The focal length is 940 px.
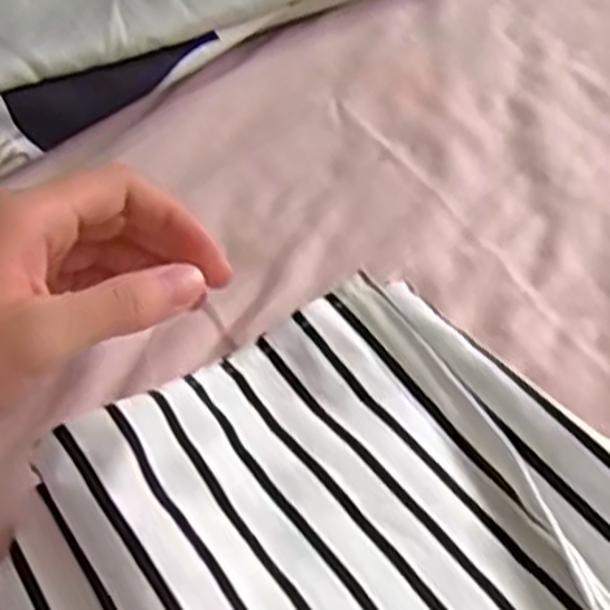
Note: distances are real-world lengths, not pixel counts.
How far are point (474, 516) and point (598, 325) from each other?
0.425ft

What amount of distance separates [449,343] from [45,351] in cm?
17.1

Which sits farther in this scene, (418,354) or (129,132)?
(129,132)

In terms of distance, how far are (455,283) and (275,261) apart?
8.5 cm

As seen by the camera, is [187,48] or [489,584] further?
[187,48]

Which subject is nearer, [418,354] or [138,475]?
[138,475]

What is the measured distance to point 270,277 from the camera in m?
0.447

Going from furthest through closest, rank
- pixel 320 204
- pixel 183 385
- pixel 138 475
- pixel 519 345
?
pixel 320 204, pixel 519 345, pixel 183 385, pixel 138 475

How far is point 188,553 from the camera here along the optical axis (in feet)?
1.053

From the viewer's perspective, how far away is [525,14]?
570 millimetres

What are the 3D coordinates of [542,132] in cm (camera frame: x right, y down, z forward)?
(12.7, -9.3, 50.7)

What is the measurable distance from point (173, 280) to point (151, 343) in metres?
0.088

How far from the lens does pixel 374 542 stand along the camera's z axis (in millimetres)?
346

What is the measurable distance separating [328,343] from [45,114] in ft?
0.666

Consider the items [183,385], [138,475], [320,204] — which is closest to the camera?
[138,475]

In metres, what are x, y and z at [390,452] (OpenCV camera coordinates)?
(0.032, 0.055, 0.367)

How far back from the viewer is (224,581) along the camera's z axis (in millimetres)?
320

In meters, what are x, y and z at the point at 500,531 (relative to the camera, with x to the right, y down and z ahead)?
(0.069, 0.079, 0.351)

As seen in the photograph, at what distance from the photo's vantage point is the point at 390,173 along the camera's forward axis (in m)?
0.488

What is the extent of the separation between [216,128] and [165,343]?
5.59 inches

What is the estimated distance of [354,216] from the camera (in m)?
0.468

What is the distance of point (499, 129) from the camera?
1.667ft

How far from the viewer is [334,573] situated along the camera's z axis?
33.6cm
